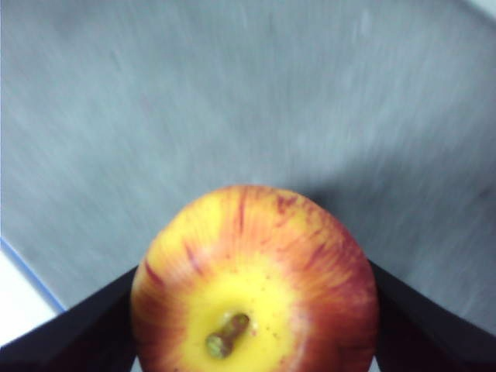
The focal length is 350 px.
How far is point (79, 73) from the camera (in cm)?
26.5
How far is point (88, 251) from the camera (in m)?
0.247
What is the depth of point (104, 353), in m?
0.087
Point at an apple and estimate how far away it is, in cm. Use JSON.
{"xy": [256, 282], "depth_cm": 8.2}
